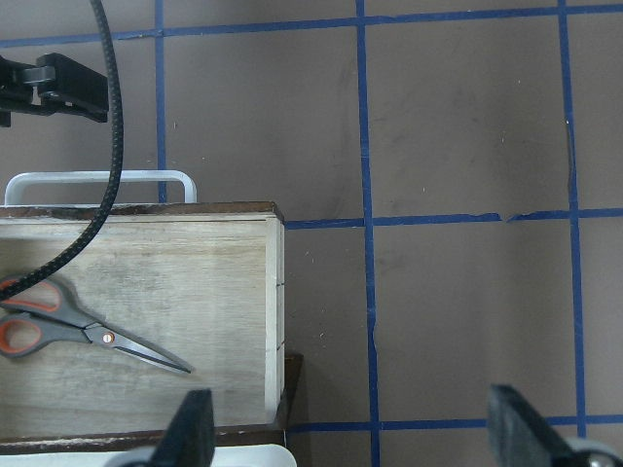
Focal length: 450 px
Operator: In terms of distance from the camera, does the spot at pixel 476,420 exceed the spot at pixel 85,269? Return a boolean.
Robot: true
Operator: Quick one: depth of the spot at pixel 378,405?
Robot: roughly 0.528 m
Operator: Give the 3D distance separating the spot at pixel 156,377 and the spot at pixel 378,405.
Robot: roughly 0.257 m
